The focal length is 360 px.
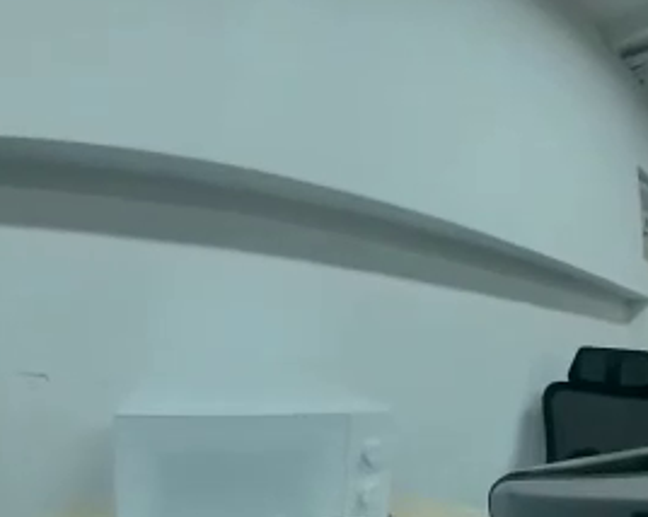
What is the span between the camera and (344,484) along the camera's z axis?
51.3 cm

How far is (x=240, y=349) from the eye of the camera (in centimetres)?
88.7

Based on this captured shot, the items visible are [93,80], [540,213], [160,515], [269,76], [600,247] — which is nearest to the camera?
[160,515]

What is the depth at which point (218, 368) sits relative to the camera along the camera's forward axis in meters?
0.86

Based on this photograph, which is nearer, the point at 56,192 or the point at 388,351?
the point at 56,192

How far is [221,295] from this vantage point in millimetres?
896

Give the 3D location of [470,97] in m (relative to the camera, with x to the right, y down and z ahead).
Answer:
(0.481, -0.559, 1.179)

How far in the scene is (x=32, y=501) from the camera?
61.3 cm

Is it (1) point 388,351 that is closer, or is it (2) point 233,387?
(2) point 233,387

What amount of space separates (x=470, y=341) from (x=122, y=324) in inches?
42.43

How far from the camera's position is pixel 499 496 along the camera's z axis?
0.353 ft

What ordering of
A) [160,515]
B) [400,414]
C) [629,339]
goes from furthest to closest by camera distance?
[629,339] → [400,414] → [160,515]

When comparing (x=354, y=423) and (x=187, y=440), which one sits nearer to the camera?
(x=187, y=440)

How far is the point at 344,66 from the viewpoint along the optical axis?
985mm

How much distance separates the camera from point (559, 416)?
1.12m

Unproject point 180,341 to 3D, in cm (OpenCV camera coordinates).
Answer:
(-35.0, 19.1, 83.4)

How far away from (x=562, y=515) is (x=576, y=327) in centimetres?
181.4

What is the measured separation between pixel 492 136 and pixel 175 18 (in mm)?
1005

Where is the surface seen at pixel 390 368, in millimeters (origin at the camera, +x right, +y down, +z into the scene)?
(202, 328, 1049)

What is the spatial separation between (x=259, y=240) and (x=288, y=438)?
22.61 inches

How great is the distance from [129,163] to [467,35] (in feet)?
4.00

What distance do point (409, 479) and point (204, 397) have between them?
71.1 centimetres

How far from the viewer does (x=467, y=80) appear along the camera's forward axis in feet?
3.91
